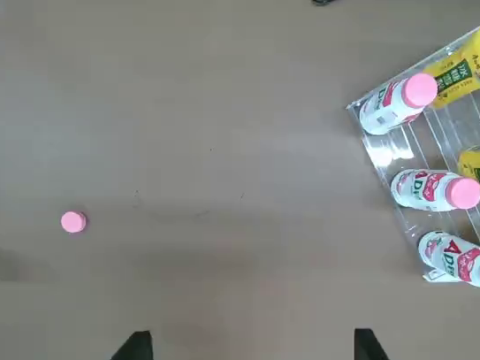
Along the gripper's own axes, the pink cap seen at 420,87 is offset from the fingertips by 17.9 centimetres to the right, 17.2 centimetres up and 26.8 centimetres forward.
